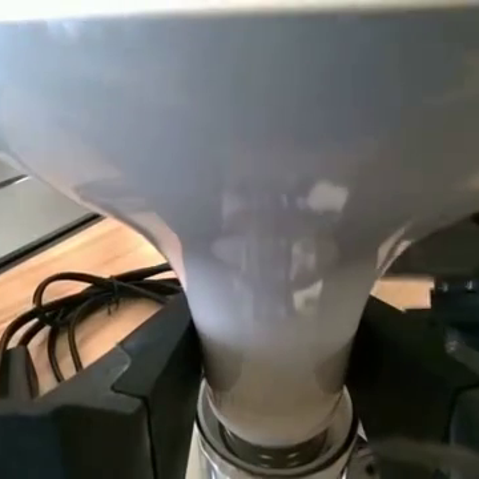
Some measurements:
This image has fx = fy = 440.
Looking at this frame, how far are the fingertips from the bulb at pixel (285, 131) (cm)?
About 7.1 centimetres
